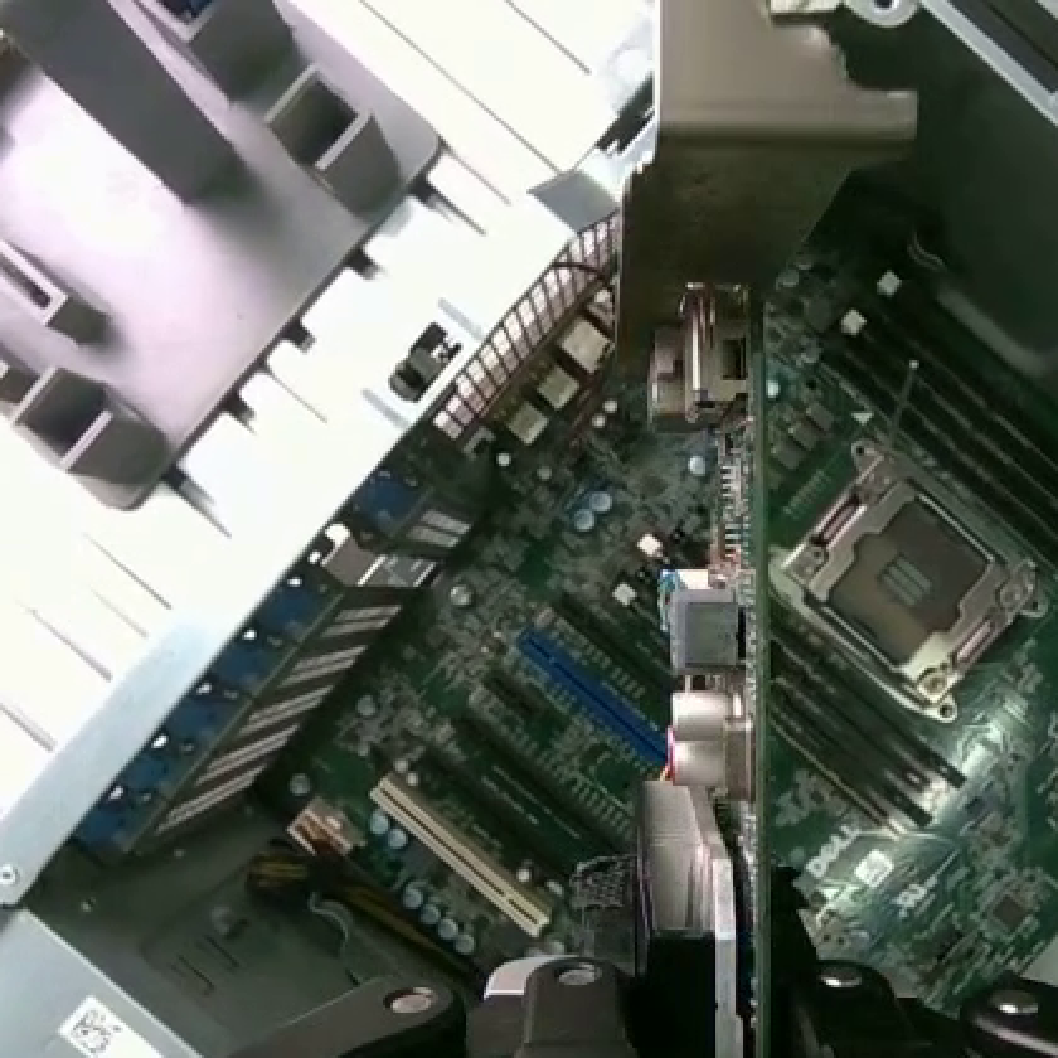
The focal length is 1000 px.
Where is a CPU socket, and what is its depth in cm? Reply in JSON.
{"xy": [905, 578], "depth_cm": 39.2}
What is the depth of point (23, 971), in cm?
25.3
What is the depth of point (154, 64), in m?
0.335
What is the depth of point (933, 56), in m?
0.257
